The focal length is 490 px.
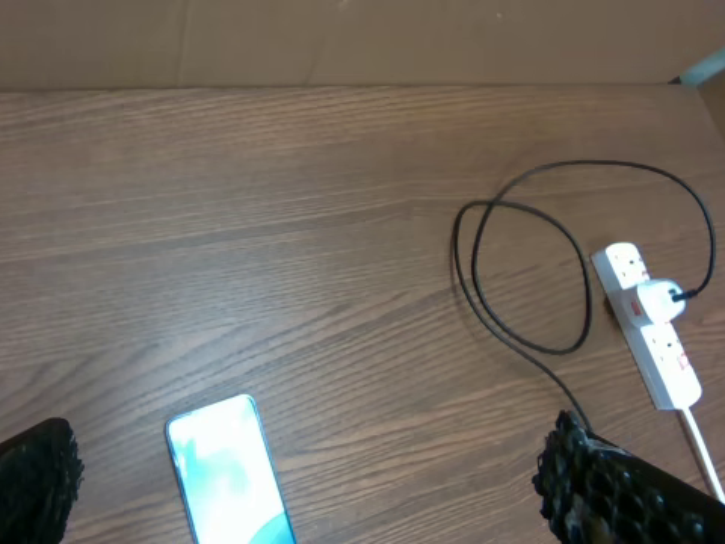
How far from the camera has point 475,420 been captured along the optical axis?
516 mm

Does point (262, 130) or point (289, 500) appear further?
point (262, 130)

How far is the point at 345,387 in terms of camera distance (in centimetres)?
46.8

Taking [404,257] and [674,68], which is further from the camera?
[674,68]

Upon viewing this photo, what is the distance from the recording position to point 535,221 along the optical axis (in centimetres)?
64.3

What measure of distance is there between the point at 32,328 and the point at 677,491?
0.43 meters

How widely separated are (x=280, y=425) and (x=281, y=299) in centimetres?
11.6

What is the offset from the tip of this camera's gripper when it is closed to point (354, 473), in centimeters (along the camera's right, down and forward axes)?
(0.1, 14.9, 35.1)

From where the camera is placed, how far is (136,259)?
424mm

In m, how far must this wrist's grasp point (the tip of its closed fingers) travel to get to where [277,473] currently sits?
0.36

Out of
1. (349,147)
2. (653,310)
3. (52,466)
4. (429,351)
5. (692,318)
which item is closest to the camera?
(52,466)

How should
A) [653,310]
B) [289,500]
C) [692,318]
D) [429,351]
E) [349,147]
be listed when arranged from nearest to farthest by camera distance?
[289,500] < [429,351] < [349,147] < [653,310] < [692,318]

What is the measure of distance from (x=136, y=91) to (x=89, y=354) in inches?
10.47

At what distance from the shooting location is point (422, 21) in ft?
1.73

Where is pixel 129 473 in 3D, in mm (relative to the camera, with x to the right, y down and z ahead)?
(-184, 159, 370)

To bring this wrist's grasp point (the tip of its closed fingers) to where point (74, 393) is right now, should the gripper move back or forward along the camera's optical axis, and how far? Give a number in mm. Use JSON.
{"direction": "forward", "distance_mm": 276}

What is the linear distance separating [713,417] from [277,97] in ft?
2.22

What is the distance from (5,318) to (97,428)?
116 mm

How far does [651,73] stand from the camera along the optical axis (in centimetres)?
82.0

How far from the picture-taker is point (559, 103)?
741 millimetres

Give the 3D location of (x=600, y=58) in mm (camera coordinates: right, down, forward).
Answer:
(333, -301, 719)

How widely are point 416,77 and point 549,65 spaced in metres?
0.21

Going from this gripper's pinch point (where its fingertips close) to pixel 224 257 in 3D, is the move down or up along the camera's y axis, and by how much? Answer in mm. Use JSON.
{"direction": "up", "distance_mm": 48}

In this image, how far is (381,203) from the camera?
21.78 inches

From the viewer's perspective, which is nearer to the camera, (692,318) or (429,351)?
(429,351)

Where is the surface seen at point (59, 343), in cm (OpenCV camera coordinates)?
(-24.7, 5.8, 37.7)

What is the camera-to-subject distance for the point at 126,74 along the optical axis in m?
0.46
